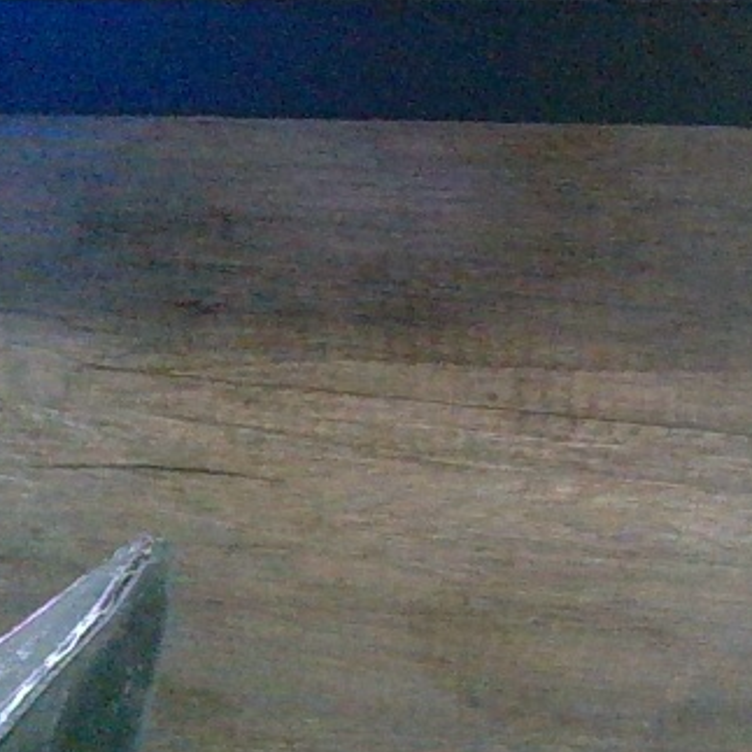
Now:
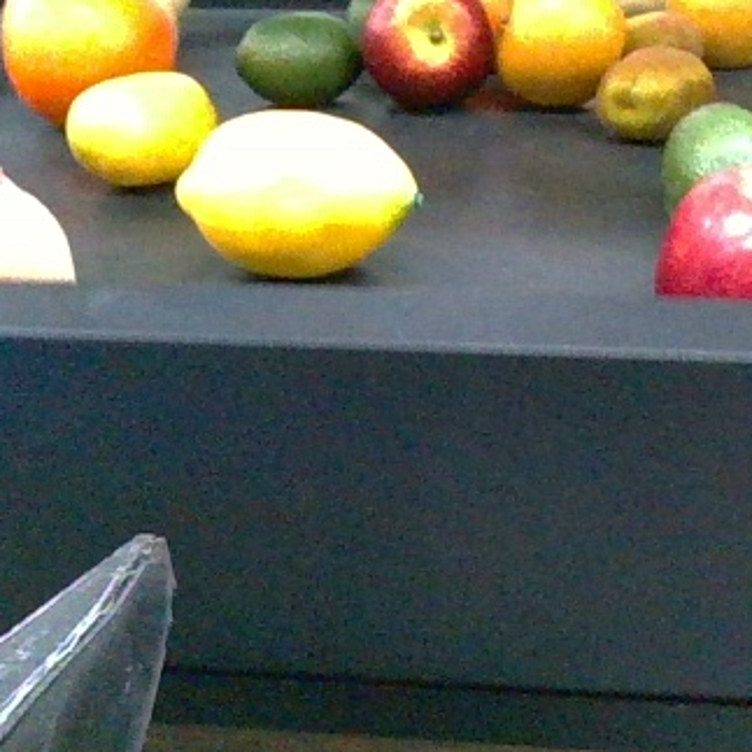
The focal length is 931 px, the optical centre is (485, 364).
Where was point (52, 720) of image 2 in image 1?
on the gripper
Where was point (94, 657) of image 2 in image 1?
on the gripper
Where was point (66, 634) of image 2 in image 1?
on the gripper
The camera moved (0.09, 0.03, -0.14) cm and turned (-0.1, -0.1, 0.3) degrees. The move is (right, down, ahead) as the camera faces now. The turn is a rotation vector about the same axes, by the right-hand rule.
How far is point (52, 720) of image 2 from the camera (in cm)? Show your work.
In image 1: it moves with the camera, so can't triangulate
Estimated depth ≈ 7.6 cm
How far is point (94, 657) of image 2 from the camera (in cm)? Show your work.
In image 1: it moves with the camera, so can't triangulate
Estimated depth ≈ 8.2 cm
